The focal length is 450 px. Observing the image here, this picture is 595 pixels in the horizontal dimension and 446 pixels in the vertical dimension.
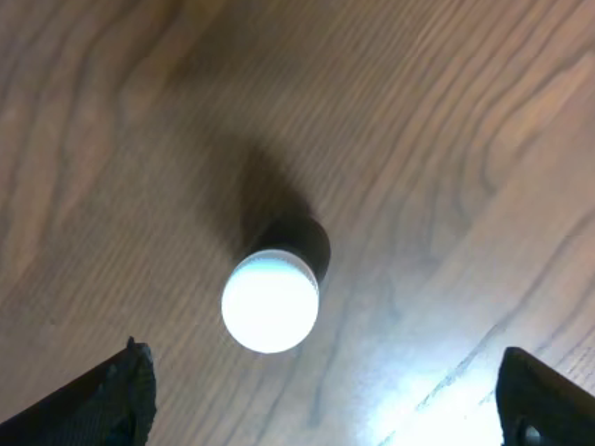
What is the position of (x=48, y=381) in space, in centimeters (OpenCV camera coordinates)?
(-13.6, 8.7, 25.6)

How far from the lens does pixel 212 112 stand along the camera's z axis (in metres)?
0.244

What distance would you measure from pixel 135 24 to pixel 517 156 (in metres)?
0.218

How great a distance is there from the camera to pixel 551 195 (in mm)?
243

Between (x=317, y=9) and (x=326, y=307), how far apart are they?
6.35 inches

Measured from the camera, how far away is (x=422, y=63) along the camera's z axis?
0.240 metres

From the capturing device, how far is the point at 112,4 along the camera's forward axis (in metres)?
0.242

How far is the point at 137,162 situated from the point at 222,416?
14.7 centimetres

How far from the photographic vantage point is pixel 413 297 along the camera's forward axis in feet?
0.817

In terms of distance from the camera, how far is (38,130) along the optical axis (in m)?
0.247

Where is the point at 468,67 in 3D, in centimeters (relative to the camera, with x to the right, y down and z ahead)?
(9.4, -8.5, 23.9)

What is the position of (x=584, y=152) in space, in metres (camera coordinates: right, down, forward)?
(0.160, -0.039, 0.241)

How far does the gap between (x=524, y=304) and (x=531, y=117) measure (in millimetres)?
104

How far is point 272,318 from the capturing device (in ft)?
0.462

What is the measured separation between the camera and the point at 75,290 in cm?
25.2

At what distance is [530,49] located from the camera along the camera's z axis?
0.238 meters

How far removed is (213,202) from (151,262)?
0.155 ft

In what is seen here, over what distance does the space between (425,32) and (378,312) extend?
0.509 ft
